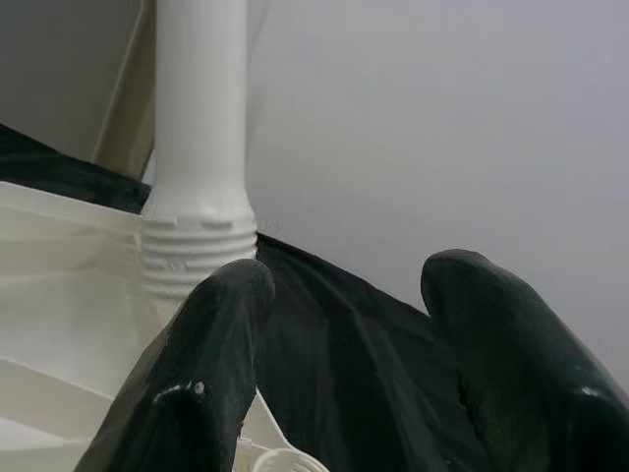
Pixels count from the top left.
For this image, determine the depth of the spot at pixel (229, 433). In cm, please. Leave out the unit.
6.6
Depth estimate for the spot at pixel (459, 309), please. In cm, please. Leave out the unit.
8.3
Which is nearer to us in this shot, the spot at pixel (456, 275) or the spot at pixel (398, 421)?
spot at pixel (456, 275)
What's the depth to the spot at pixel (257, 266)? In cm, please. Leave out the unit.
9.4
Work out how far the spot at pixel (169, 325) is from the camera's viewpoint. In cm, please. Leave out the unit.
7.1
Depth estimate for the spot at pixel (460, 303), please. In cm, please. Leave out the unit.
8.3
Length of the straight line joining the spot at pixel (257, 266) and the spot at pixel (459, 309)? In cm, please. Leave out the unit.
4.6
